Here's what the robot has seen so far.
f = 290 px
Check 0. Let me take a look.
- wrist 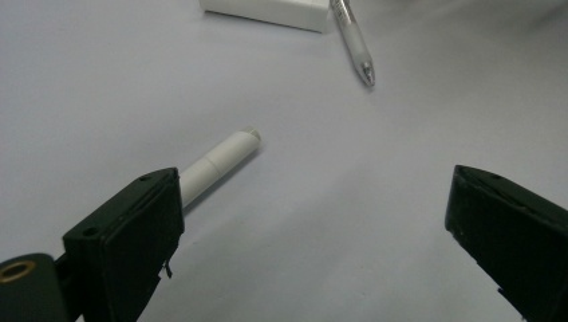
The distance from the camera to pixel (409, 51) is 20.7 cm.
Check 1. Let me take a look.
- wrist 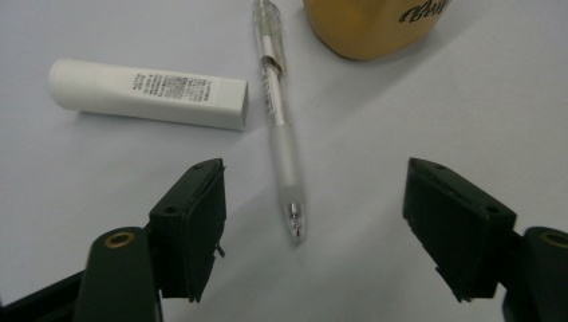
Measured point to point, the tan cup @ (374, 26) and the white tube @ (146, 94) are 11.3 cm apart.
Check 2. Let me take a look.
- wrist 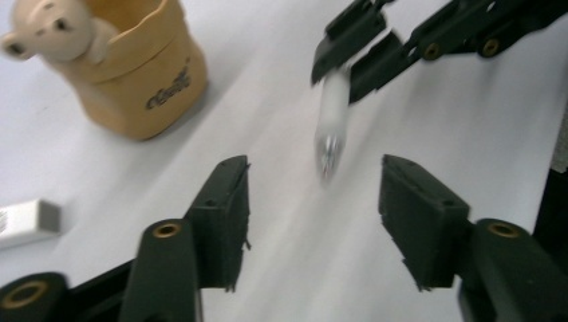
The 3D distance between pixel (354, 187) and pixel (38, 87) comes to 24.4 cm.
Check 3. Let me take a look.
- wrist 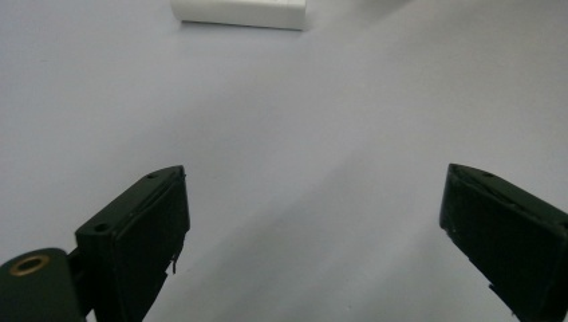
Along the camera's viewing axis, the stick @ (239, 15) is 19.3 cm out.
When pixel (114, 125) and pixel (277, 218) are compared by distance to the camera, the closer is pixel (277, 218).
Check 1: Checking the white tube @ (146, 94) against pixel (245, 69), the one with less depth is the white tube @ (146, 94).
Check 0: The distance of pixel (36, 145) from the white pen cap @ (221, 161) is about 9.2 cm.
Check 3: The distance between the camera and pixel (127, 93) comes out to 17.7 cm.
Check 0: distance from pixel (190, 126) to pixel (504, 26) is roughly 26.2 cm
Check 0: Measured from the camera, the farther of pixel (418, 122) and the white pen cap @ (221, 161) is pixel (418, 122).
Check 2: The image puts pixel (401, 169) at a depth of 8.7 cm.
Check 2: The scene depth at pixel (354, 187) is 18.9 cm.
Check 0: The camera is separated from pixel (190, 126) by 15.4 cm.
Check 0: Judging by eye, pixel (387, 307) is 11.5 cm from the camera.
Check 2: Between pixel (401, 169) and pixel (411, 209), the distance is 1.4 cm.
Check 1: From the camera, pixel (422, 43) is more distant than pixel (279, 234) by 4.7 cm.
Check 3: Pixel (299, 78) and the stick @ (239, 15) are 6.1 cm apart.
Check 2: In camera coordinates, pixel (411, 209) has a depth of 7.8 cm.
